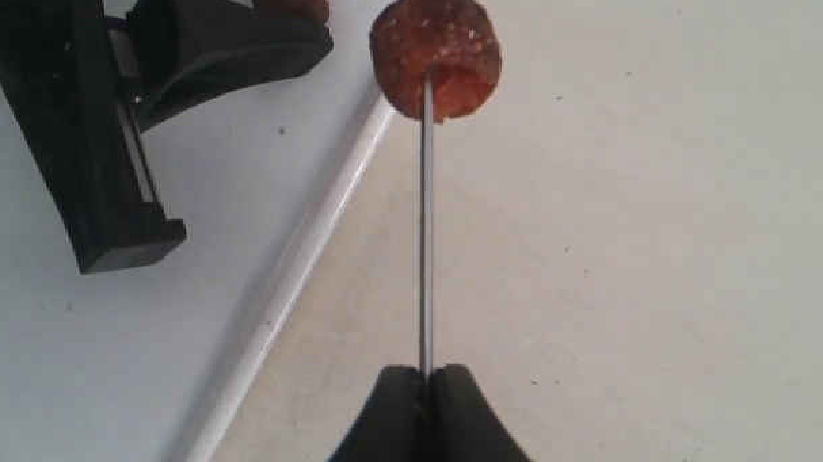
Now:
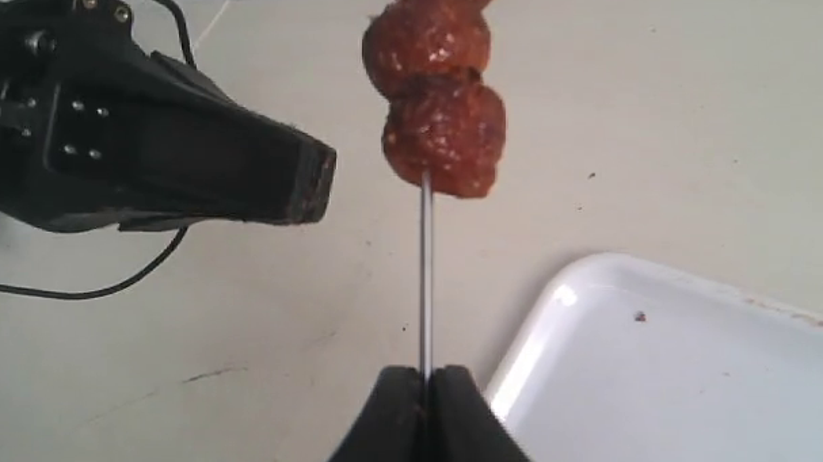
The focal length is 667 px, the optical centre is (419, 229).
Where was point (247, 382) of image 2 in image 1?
out of view
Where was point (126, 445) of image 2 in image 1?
out of view
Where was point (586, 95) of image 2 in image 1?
out of view
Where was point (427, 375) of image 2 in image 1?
on the gripper
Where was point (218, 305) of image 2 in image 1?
out of view
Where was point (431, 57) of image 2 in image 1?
moved
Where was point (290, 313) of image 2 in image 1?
out of view
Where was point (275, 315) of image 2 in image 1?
out of view
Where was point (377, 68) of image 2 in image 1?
moved
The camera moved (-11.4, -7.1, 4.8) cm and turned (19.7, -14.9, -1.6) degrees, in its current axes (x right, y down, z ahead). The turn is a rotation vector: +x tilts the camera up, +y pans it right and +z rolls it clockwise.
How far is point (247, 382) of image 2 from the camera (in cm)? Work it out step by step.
Match in image 1: out of view, so can't triangulate
Estimated depth ≈ 41.3 cm
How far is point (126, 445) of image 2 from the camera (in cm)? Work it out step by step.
Match in image 1: out of view, so can't triangulate
Estimated depth ≈ 45.6 cm
